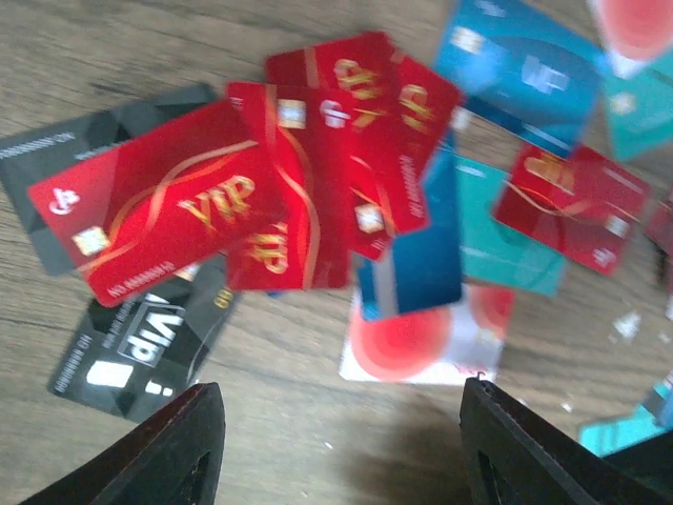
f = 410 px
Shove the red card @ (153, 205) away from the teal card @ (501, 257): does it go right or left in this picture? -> left
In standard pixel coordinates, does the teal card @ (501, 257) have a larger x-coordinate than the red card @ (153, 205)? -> yes
